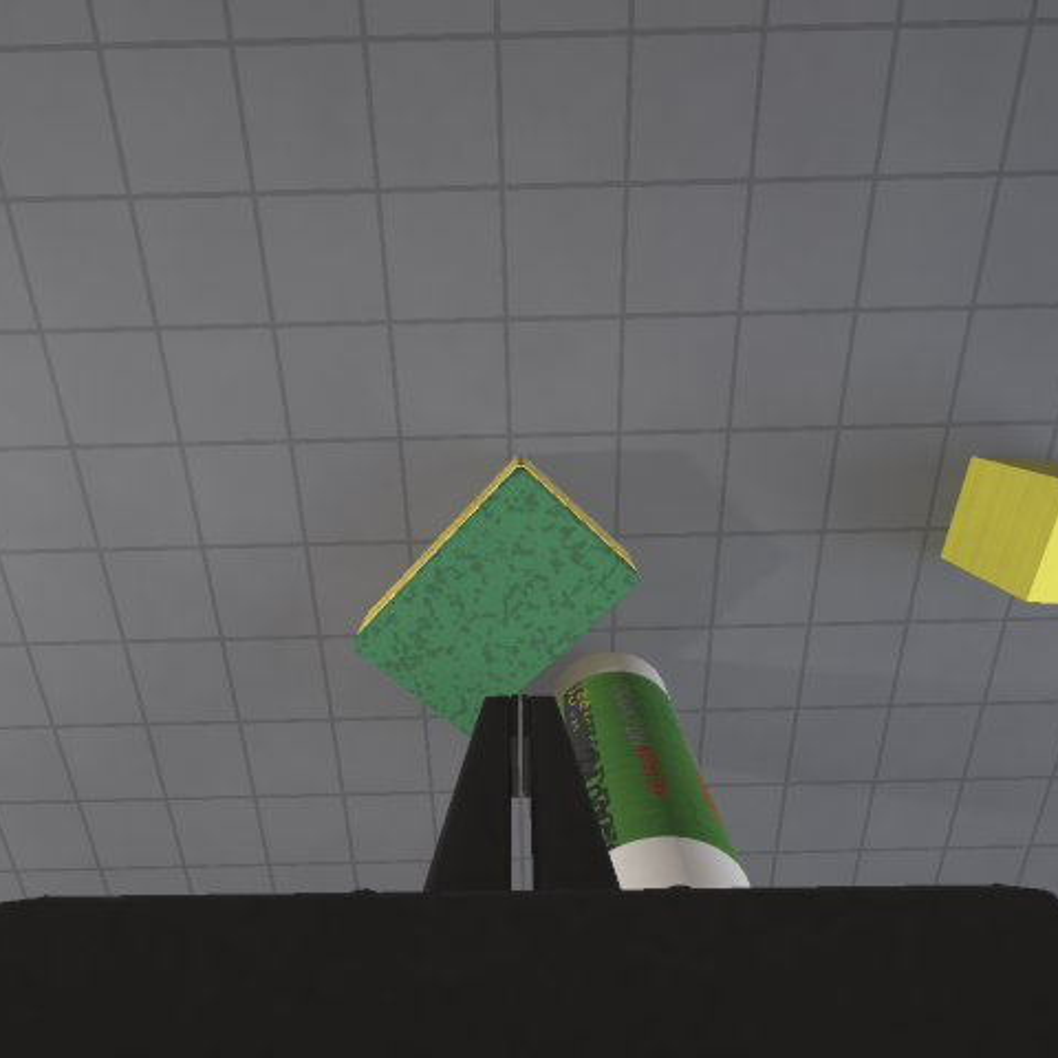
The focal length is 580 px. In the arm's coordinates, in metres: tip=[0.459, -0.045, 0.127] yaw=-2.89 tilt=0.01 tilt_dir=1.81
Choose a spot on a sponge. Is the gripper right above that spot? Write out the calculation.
Sponge: at (497, 596)
Spot straight below the gripper: (518, 577)
Error right in the image ≈ -0.008 m
Error up in the image ≈ -0.007 m
Image right, in the arm's axes = (cos(yaw), sin(yaw)) = (cos(-2.89), sin(-2.89)) = (-0.969, -0.249)
Image up, in the arm's axes = (-sin(yaw), cos(yaw)) = (0.249, -0.969)
Move = error right · image right + error up · image up = -0.008 · (-0.969, -0.249) + (-0.007) · (0.249, -0.969) = (0.006, 0.009) m
Target = tip + move = (0.459, -0.045) + (0.006, 0.009) = (0.465, -0.036) m
Distance to move = √(0.006² + 0.009²) = 0.011 m
Lined up (within 0.02 m)? 0.011 < 0.02, so yes
